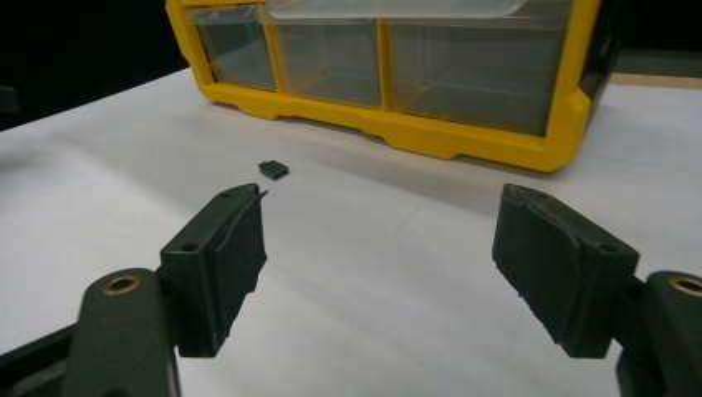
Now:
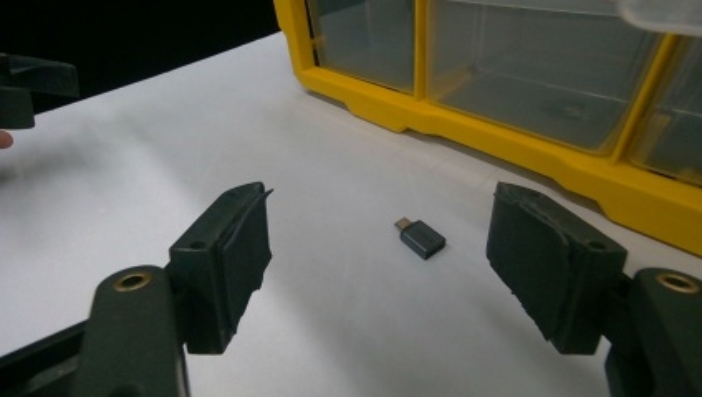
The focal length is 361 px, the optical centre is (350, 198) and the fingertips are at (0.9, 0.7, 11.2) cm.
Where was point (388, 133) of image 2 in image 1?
[267, 121]
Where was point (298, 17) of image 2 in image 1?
[196, 48]
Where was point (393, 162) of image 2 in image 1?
[266, 136]
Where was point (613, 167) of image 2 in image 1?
[385, 114]
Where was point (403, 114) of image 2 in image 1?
[273, 105]
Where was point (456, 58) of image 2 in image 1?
[309, 67]
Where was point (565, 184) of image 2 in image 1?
[366, 130]
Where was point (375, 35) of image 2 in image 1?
[260, 58]
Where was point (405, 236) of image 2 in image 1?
[262, 169]
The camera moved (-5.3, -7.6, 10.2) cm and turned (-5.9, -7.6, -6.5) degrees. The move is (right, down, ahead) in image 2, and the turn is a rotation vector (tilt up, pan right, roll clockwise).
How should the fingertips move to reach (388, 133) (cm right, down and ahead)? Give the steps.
Match in image 1: (267, 121)
Lens distortion: small
With the camera's turn undone = (267, 121) rotated by (5.9, 7.6, 6.5) degrees = (326, 77)
Parallax in x = 326 - 388 = -62 px
Pixels from centre = 326 - 350 = -24 px
Depth = (focal length * move right - pixels from centre * move ahead) / parallax = (361 * (-5.3) - (-24) * 10.2) / (-62) = (-1913.3 - (-244.8)) / (-62) = -1668.5 / (-62) = 26.9 cm
Right of the camera = (x - centre x) * depth / focal length = (388 - 350) * 26.9 / 361 = 2.8 cm
Down from the camera = (y - centre y) * depth / focal length = (133 - 198) * 26.9 / 361 = -4.8 cm
From the fingertips = (right, down, depth) - fingertips = (2.8, -4.8, 26.9) - (0.9, 0.7, 11.2) = (1.9, -5.5, 15.7) cm
Would closing now pinch that exact spot? no
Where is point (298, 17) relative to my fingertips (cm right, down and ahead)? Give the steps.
Match in image 1: (196, 48)
Lens distortion: small
With the camera's turn undone = (196, 48) rotated by (5.9, 7.6, 6.5) degrees = (263, -4)
Parallax in x = 263 - 298 = -35 px
Pixels from centre = 263 - 350 = -87 px
Depth = (focal length * move right - pixels from centre * move ahead) / parallax = (361 * (-5.3) - (-87) * 10.2) / (-35) = (-1913.3 - (-887.4)) / (-35) = -1025.9 / (-35) = 29.3 cm
Right of the camera = (x - centre x) * depth / focal length = (298 - 350) * 29.3 / 361 = -4.2 cm
Down from the camera = (y - centre y) * depth / focal length = (17 - 198) * 29.3 / 361 = -14.7 cm
From the fingertips = (right, down, depth) - fingertips = (-4.2, -14.7, 29.3) - (0.9, 0.7, 11.2) = (-5.1, -15.4, 18.1) cm
Would closing now pinch that exact spot? no
